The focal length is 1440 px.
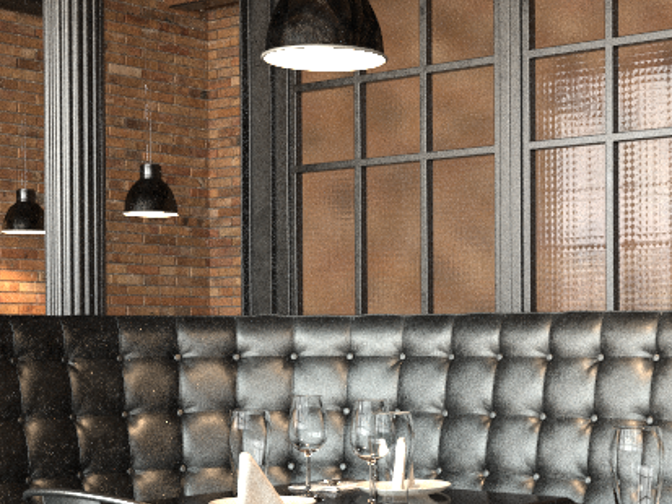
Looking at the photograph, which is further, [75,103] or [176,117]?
[176,117]

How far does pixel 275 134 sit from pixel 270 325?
1.14 meters

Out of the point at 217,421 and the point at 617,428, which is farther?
the point at 217,421

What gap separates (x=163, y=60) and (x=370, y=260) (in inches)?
223

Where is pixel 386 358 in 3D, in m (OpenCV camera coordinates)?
(0.16, 0.33, 4.51)

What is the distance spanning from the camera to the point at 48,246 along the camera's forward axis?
5.06 meters

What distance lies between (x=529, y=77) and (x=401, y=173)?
2.09ft

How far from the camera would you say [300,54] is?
11.6 feet

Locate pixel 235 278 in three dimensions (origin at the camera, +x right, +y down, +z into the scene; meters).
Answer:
(-0.72, 0.20, 10.61)

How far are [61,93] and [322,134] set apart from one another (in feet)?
3.12

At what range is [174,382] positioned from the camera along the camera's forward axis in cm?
455

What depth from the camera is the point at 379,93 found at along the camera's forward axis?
206 inches

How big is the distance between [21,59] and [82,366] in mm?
5654

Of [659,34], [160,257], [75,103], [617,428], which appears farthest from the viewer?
[160,257]

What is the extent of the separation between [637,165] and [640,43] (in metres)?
0.38

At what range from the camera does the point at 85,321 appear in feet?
14.7

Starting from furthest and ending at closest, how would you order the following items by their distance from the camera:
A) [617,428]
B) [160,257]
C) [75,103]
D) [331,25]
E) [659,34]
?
[160,257]
[75,103]
[659,34]
[331,25]
[617,428]

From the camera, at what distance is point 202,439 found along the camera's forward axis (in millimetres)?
4522

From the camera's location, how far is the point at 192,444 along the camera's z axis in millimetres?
4514

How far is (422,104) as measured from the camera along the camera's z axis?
5.07 metres

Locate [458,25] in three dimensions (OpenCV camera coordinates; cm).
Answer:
(42, -78, 500)

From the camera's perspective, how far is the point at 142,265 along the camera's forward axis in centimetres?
1034
